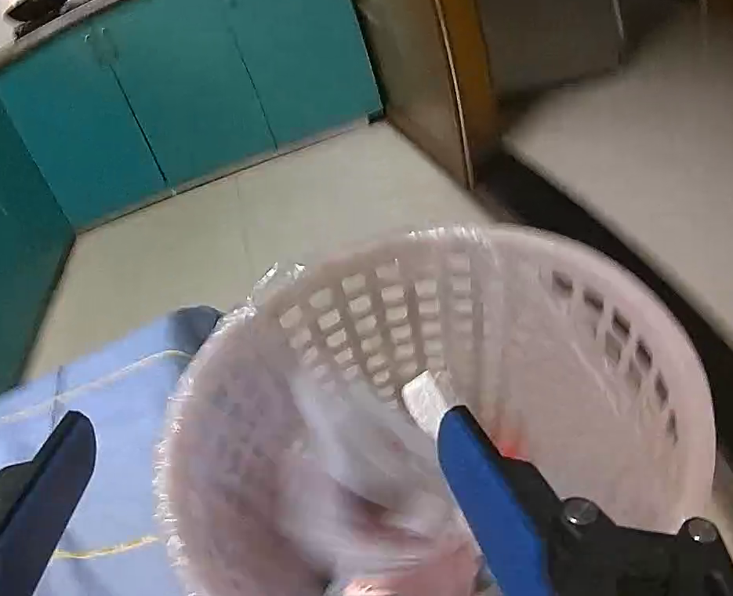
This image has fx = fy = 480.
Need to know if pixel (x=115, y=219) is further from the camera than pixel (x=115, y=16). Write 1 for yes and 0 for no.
1
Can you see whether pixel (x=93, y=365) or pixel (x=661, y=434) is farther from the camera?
pixel (x=93, y=365)
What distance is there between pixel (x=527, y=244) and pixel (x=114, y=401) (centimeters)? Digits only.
31.1
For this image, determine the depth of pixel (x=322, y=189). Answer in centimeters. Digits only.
142.9
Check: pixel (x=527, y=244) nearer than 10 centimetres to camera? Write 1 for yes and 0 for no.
0
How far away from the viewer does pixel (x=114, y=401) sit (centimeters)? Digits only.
32.4
